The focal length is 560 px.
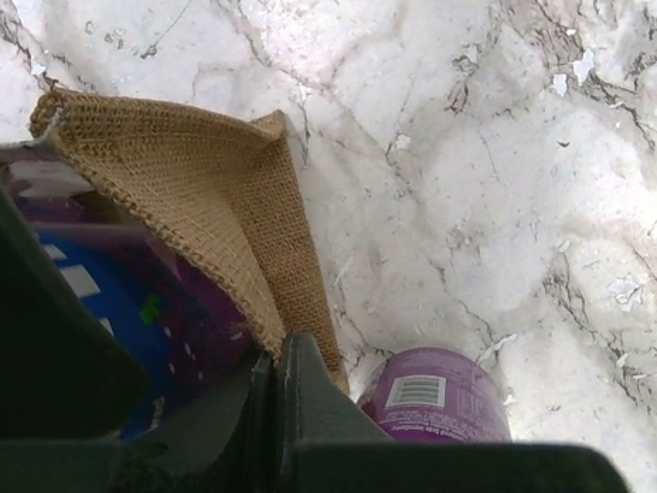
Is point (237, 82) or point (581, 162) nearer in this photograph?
point (581, 162)

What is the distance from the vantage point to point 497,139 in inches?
9.54

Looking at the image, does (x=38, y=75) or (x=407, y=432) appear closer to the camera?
(x=407, y=432)

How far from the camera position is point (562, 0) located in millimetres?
232

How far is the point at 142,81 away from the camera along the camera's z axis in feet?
0.904

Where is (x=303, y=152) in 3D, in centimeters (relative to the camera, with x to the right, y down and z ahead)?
(-1.2, -4.4, 26.1)

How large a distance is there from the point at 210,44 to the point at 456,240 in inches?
5.80

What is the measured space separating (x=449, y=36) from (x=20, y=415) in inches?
8.65

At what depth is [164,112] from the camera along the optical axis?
151 mm

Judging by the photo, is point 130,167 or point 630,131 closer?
point 130,167

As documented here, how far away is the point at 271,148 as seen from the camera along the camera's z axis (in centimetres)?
24.4

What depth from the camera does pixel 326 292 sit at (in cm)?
26.4

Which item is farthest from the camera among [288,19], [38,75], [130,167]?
[38,75]

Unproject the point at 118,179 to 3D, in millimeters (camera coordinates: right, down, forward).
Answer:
(-50, -16, 130)

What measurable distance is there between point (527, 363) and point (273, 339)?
15.6 centimetres

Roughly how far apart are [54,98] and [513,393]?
21.8 centimetres

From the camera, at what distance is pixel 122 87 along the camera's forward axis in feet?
0.913

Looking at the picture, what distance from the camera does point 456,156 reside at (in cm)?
24.6

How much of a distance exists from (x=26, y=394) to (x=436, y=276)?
0.193 meters

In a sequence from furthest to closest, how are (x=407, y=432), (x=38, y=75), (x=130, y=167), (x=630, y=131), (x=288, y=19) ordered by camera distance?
1. (x=38, y=75)
2. (x=288, y=19)
3. (x=630, y=131)
4. (x=407, y=432)
5. (x=130, y=167)

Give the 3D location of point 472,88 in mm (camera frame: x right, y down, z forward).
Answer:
(61, -67, 243)

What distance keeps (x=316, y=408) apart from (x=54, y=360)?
0.147 feet

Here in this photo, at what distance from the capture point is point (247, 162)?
229 mm
